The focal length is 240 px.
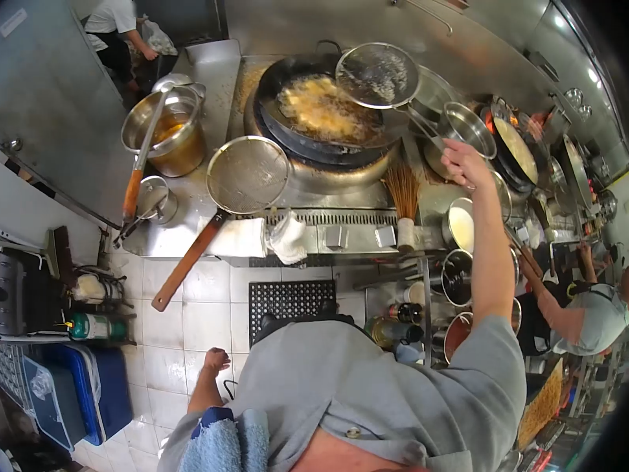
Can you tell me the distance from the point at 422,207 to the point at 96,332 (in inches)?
60.88

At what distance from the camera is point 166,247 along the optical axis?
1.871ft

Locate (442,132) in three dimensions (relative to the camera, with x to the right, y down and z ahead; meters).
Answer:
(0.424, -0.329, 0.653)

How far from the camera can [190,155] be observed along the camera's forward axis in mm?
569

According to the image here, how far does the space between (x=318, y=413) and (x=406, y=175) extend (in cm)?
69.3

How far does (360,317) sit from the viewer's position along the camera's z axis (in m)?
1.244

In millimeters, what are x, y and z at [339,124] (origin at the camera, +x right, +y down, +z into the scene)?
(74, -308, 618)

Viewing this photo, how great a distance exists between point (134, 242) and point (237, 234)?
31.7 cm

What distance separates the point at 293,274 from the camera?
4.372 feet

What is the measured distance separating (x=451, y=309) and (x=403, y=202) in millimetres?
378

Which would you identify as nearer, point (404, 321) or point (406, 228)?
point (406, 228)

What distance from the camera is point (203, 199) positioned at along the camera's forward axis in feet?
2.042

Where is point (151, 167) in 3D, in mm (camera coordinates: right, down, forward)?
(-493, -214, 592)

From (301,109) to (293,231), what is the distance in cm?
35.1

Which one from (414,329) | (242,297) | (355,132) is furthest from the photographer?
(242,297)

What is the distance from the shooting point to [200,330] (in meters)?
1.174

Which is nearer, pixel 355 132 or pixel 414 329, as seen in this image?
pixel 355 132

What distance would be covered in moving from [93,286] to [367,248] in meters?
1.269

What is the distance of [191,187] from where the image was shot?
631 mm

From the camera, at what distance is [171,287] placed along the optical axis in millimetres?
476

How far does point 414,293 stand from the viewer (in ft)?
3.778

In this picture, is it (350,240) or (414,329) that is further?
(414,329)

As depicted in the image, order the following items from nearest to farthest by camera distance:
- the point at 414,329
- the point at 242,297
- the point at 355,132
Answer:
1. the point at 355,132
2. the point at 414,329
3. the point at 242,297
